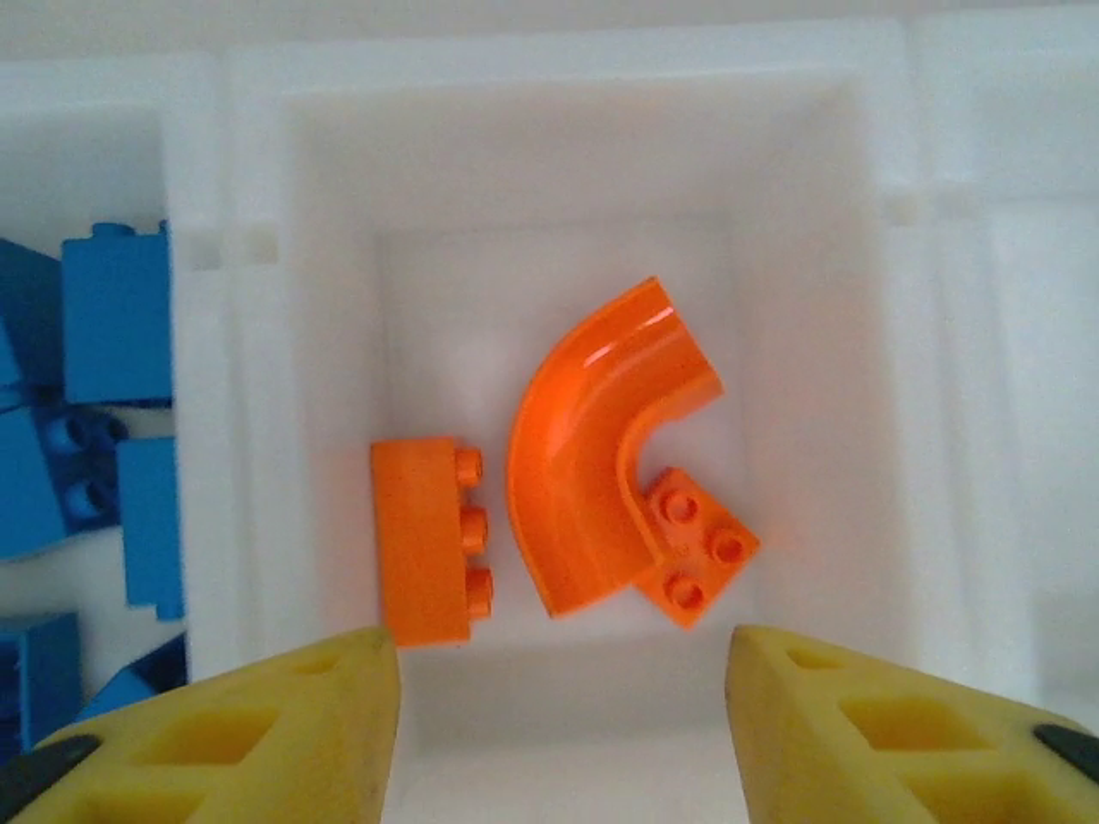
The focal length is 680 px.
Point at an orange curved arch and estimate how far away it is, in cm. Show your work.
Pixel: (627, 373)
Opposite edges: (547, 609), (660, 286)
Size in pixels = √((660 - 547)² + (609 - 286)²) = 342 px
True size ≈ 7.8 cm
Depth = focal length × true size / size in pixels = 680 × 7.8 / 342 = 15.5 cm
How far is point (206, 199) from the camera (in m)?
0.111
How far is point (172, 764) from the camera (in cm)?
6.2
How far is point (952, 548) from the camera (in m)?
0.115
